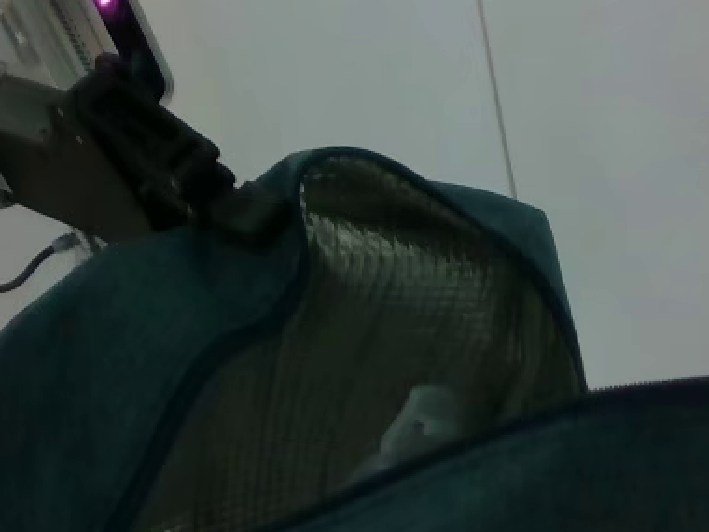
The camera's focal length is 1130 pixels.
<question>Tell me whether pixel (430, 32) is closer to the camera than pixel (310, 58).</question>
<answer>yep</answer>
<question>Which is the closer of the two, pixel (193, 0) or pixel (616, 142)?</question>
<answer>pixel (616, 142)</answer>
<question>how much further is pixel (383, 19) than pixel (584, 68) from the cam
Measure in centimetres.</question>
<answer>15.2 cm</answer>
